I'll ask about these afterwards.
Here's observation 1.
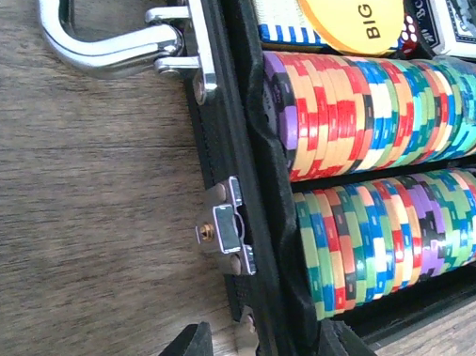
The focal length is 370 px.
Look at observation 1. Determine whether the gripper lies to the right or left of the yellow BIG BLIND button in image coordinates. left
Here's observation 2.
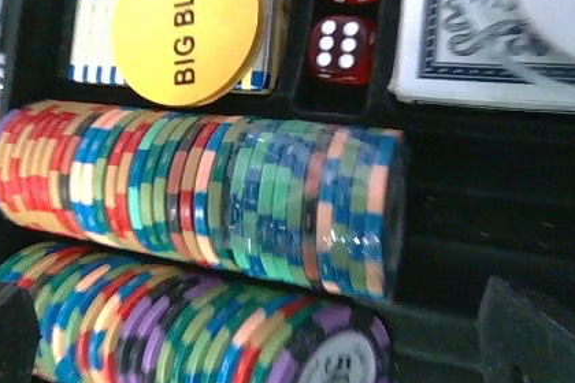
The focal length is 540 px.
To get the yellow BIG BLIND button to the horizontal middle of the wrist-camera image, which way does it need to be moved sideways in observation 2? right
